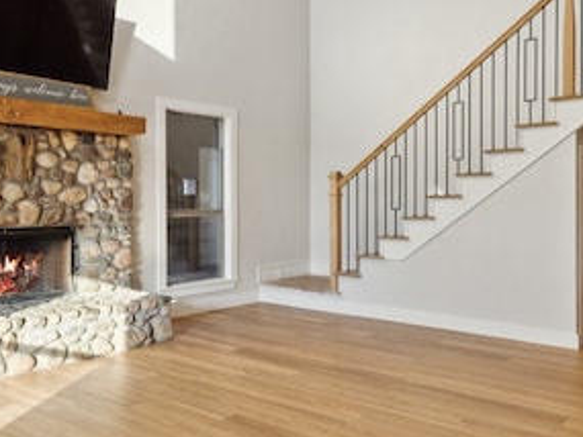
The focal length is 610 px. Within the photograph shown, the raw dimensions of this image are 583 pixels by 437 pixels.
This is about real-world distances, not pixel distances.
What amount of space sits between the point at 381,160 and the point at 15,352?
430 cm

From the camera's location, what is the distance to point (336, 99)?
7.29 meters

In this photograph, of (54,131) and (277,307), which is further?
(277,307)

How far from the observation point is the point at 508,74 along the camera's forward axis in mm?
6055

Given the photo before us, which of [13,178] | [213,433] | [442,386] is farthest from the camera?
[13,178]

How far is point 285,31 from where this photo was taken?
7179 mm

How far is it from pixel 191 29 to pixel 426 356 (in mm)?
3889

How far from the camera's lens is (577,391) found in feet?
12.0

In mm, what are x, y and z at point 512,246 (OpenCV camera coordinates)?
(1816, 223, 5001)

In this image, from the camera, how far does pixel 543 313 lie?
4875 mm

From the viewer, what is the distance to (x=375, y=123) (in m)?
7.00

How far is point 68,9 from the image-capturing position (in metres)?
4.92

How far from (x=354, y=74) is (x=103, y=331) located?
13.8 feet

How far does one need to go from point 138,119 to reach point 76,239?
1162 mm

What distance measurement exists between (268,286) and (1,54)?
3529 mm

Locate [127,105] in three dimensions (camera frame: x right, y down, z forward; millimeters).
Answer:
(-1492, -1040, 5544)

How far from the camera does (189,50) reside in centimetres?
609

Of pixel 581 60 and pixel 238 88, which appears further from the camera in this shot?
pixel 238 88

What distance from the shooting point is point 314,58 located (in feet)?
24.5

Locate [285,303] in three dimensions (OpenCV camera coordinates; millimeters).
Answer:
(-65, 913, 6617)

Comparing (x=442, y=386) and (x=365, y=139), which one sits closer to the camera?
(x=442, y=386)

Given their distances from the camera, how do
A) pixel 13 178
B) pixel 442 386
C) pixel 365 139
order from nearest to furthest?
pixel 442 386 < pixel 13 178 < pixel 365 139

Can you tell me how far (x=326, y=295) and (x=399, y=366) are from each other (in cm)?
205
